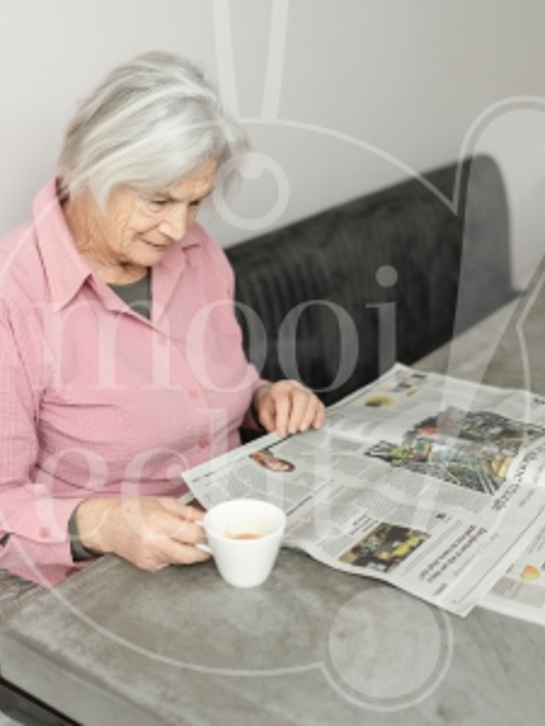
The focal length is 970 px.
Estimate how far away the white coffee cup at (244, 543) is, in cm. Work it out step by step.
Opposite edges: (244, 498), (244, 588)
Physical size: about 10.1 cm
Apparent size = 588 - 498 = 90 px
Depth = focal length * physical size / apparent size = 970 * 10.1 / 90 = 108.9 cm
